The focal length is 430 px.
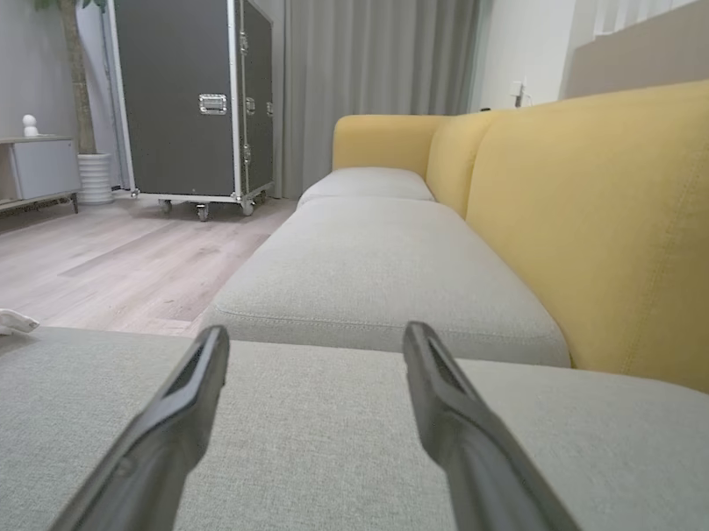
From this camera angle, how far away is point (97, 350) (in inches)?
16.09

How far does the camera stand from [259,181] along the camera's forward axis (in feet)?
9.814

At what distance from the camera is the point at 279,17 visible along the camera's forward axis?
3.261 m

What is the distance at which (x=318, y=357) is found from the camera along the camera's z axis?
0.430m

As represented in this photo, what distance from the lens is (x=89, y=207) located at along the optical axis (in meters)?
2.889

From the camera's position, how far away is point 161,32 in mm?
2330

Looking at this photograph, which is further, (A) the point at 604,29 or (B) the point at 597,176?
(A) the point at 604,29

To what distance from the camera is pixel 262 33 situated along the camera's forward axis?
2840mm

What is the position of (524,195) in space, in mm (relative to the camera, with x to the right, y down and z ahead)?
(363, -148, 991)

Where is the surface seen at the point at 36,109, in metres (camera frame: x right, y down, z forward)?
(-2.075, -1.027, 2.701)

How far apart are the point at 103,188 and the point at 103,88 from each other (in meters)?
0.862

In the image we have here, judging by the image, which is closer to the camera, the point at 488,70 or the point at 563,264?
the point at 563,264

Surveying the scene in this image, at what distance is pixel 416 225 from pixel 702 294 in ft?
2.111

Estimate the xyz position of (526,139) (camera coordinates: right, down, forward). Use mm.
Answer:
(390, -285, 1059)

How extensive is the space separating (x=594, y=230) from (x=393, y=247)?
34.2cm

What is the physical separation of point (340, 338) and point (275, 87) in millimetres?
3105

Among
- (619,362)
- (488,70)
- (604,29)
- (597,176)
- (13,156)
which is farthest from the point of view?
(488,70)

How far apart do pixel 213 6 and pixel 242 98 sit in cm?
46.3

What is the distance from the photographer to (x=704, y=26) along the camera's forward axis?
96.6cm

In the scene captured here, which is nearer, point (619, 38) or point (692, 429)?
point (692, 429)

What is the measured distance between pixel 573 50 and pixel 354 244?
1.271 meters

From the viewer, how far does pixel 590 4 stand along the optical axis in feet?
5.169

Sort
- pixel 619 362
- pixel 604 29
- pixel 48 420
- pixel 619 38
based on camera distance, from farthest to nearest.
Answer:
pixel 604 29
pixel 619 38
pixel 619 362
pixel 48 420
